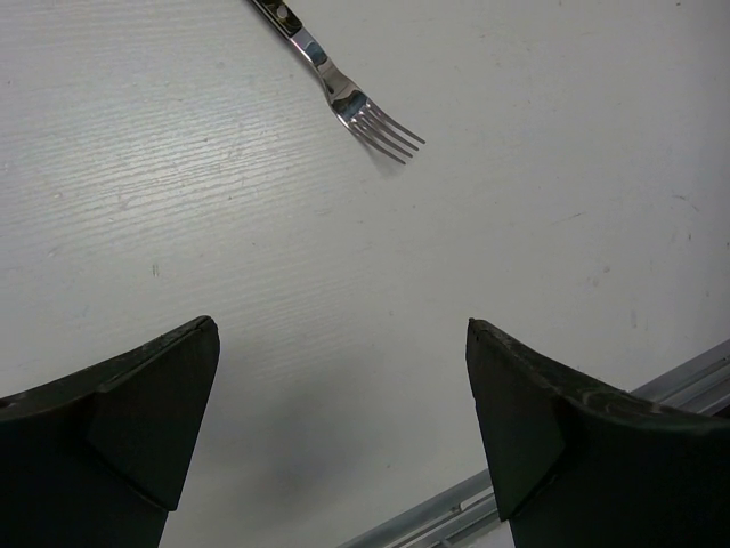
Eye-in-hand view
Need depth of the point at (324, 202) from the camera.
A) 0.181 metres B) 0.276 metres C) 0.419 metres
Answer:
B)
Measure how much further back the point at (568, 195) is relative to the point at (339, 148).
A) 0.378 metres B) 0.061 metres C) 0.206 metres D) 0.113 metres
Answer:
B)
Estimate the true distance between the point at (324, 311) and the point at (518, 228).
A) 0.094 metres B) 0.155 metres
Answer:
B)
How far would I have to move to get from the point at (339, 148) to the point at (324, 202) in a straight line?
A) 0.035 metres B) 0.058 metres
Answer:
A)
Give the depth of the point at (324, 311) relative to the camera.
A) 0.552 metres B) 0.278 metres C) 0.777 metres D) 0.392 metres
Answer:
B)
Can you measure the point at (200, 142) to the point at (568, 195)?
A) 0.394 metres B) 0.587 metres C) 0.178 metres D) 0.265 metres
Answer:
D)
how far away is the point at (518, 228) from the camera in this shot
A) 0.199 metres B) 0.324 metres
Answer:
B)
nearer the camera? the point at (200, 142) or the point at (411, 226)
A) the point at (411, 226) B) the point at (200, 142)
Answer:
B)
